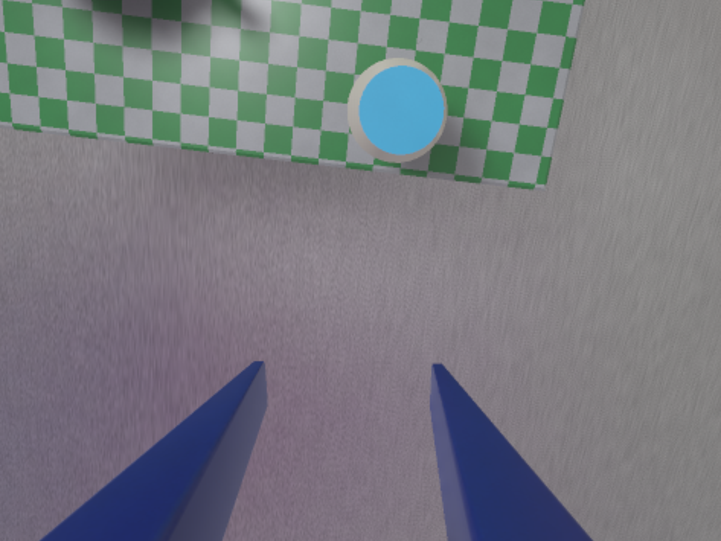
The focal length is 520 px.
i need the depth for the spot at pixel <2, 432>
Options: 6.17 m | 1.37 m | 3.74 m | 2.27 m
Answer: 1.37 m
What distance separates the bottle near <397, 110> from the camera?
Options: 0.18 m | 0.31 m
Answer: 0.18 m
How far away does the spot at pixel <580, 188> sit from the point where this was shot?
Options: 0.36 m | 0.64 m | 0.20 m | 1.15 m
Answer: 1.15 m
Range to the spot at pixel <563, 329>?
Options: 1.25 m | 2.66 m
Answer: 1.25 m
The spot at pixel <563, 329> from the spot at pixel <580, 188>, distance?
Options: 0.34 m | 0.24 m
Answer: 0.34 m
